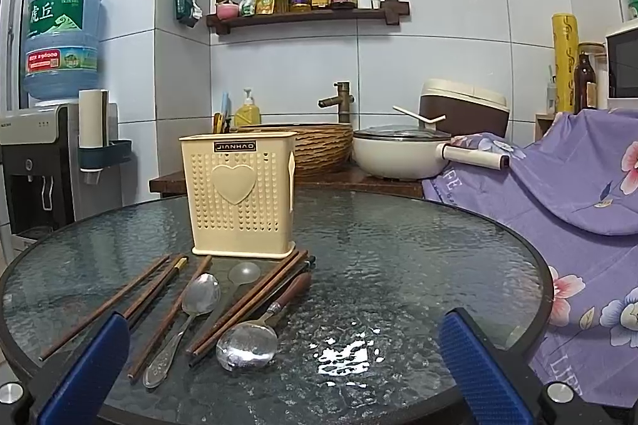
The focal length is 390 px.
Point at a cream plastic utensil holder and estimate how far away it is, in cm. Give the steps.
Location: (238, 178)
Endpoints: (188, 195), (292, 195)
Span in pixels = 292 - 188 = 104 px
Real span ~ 13.5 cm
Depth = focal length * real span / span in pixels = 390 * 13.5 / 104 = 50.6 cm
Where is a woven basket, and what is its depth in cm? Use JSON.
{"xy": [322, 144], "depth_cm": 106.3}
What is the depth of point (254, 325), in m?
0.303
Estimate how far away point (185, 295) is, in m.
0.362
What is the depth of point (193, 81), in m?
1.368
